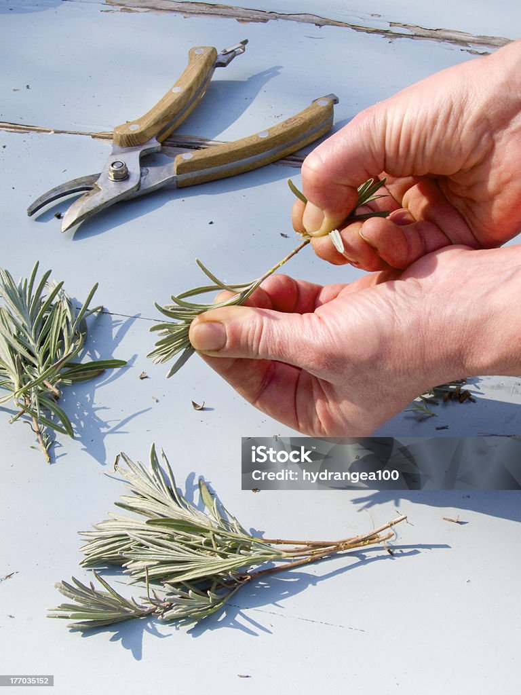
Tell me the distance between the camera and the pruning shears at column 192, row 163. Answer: approximately 615 millimeters
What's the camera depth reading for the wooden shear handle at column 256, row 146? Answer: approximately 625 millimeters
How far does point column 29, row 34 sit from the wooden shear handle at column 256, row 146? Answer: approximately 215 millimeters
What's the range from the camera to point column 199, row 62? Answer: approximately 675 millimeters
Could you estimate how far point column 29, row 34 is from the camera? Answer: approximately 736 millimeters
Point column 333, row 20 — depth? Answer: approximately 753 millimeters
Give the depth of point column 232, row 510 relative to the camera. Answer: approximately 489 millimeters
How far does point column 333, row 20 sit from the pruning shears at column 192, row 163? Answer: approximately 206 millimeters
